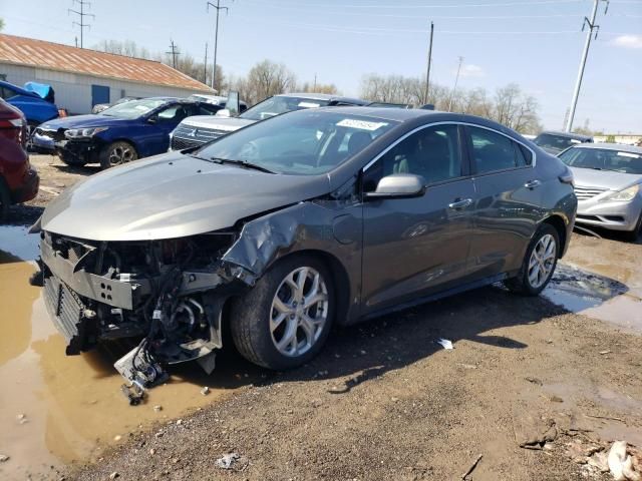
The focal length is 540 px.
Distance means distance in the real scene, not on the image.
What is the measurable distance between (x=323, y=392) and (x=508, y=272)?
105 inches

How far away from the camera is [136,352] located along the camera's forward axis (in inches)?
120

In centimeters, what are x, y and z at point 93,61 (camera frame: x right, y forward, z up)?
(-1562, 3747, 1231)

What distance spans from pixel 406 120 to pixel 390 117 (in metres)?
0.15

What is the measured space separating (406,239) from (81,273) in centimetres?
211

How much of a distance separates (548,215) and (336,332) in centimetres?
259

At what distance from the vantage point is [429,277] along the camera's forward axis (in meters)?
4.18

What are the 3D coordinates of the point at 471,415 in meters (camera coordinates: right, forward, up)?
(0.89, 3.20, -1.03)

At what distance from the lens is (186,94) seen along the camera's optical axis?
41.5 m

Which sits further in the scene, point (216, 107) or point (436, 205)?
point (216, 107)

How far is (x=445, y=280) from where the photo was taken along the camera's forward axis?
14.3 feet

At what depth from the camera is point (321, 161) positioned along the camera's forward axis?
3.81m

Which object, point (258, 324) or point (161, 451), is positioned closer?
point (161, 451)

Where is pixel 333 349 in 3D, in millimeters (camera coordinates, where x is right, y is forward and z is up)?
(88, 3830, -765)

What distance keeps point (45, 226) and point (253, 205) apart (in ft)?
4.38

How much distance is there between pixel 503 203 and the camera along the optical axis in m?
4.73

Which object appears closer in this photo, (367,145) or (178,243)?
(178,243)

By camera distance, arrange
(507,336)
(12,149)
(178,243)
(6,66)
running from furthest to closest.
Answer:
(6,66)
(12,149)
(507,336)
(178,243)

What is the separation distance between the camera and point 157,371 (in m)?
3.10

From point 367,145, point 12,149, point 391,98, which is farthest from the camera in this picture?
point 391,98

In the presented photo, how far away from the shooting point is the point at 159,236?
2922mm

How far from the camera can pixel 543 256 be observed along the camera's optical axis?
554 centimetres

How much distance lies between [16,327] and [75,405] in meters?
1.23
